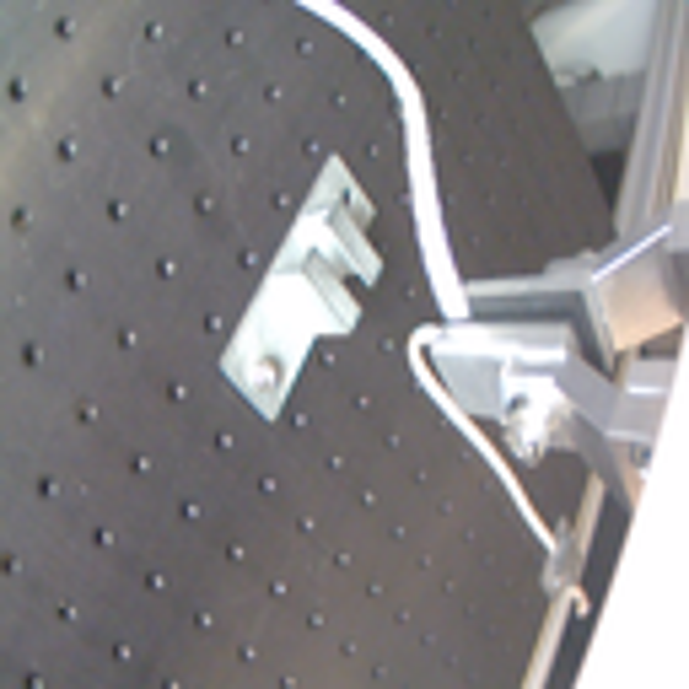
Q1. Locate any fixture and estimate the distance from the camera (mm).
A1. (309, 287), 213 mm

Q2. 400 mm: is the spot at pixel (148, 664) farther than that from the camera? True or false?
A2. false

Q3. how far away is the spot at pixel (261, 481) from the camera in this shot
Reply in plain English.
A3. 232 mm, roughly.

